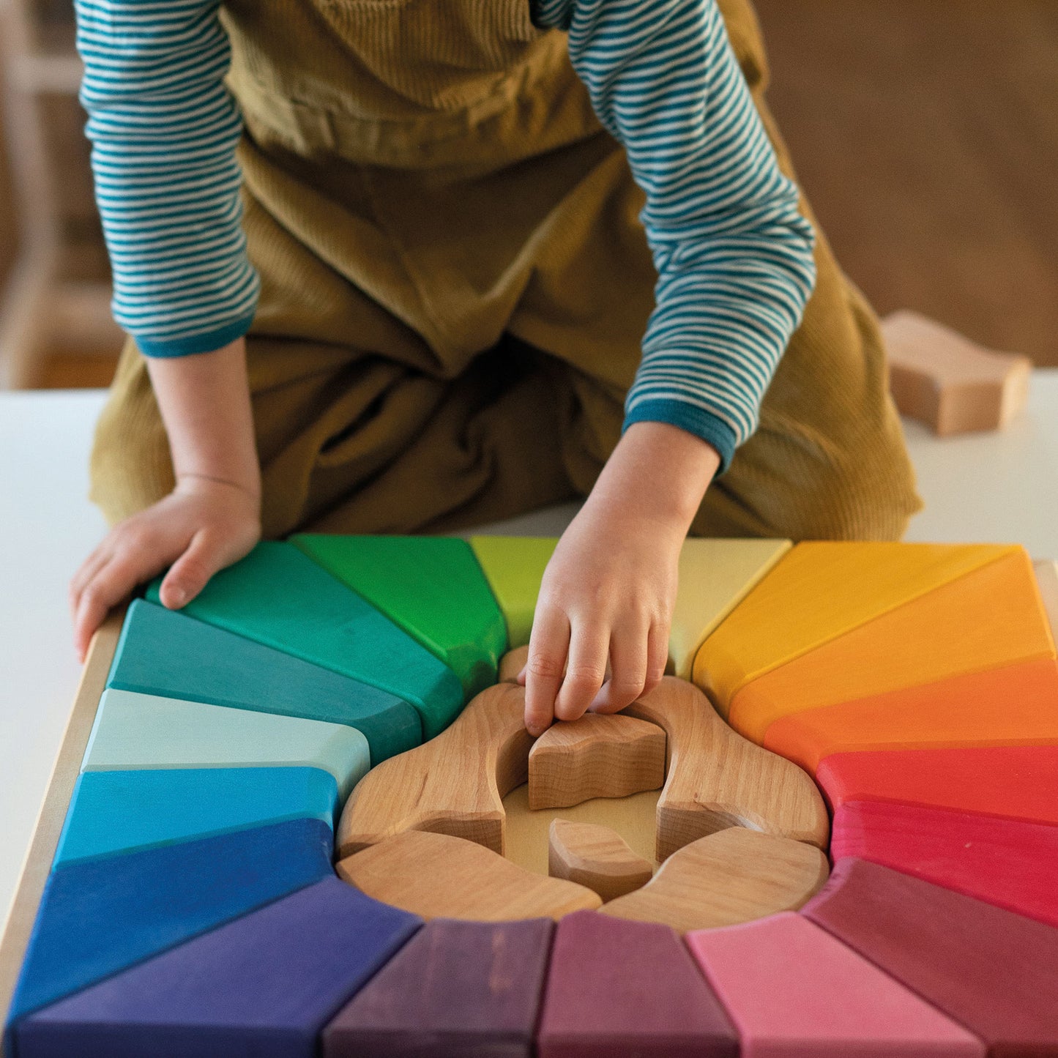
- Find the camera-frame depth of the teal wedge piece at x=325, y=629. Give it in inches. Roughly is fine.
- Roughly 30 in
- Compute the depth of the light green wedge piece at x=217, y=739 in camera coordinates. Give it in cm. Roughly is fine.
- Roughly 69 cm
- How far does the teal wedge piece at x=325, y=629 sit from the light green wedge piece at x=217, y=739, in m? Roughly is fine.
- Roughly 0.08 m
